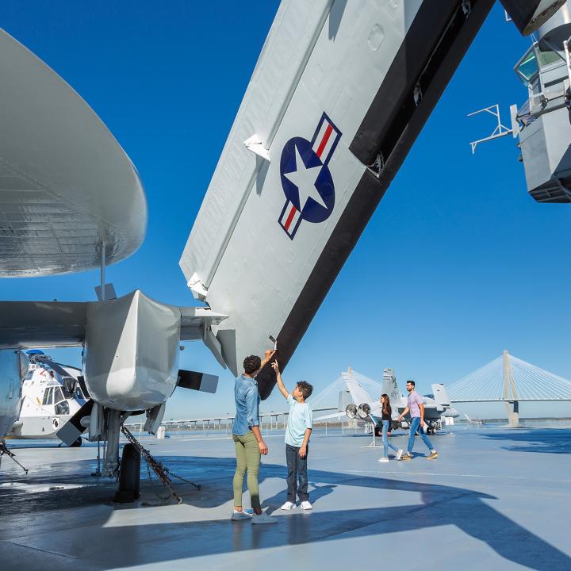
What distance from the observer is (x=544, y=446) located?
15.1 meters

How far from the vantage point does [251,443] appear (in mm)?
5855

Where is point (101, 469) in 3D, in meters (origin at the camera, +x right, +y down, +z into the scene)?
(-4.99, 4.99, 13.85)

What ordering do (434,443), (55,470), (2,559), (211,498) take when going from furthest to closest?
(434,443), (55,470), (211,498), (2,559)

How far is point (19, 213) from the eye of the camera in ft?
15.8

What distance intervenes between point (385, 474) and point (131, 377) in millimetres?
5516

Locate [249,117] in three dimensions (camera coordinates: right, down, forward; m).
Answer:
(-0.48, -2.24, 6.80)

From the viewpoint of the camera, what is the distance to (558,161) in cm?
1461

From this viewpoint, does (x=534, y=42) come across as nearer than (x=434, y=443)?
Yes

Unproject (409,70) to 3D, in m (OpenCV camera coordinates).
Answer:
(1.26, -2.19, 5.20)

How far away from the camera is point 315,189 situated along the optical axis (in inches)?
250

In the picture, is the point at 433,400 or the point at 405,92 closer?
the point at 405,92

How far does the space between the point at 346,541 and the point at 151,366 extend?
9.69 ft

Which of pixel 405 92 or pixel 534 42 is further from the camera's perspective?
pixel 534 42

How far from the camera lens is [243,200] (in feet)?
23.7

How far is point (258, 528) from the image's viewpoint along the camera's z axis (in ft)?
17.3

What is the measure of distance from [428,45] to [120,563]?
538 centimetres

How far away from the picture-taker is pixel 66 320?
22.7 feet

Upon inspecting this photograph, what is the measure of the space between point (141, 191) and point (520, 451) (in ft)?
41.3

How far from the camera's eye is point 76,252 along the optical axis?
620 centimetres

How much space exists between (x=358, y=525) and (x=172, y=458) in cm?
1207

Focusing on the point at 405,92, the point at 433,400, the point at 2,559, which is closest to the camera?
the point at 2,559

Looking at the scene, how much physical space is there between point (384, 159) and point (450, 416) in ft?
109
